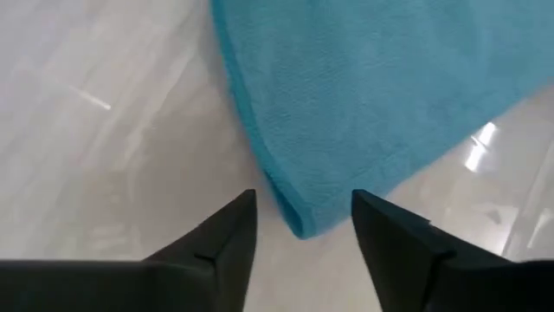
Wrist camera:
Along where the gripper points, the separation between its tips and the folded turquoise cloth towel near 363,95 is 6.3 cm.
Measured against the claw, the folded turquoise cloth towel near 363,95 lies right.
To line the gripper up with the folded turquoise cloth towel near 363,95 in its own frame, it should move 3.7 cm right and 3.5 cm up.
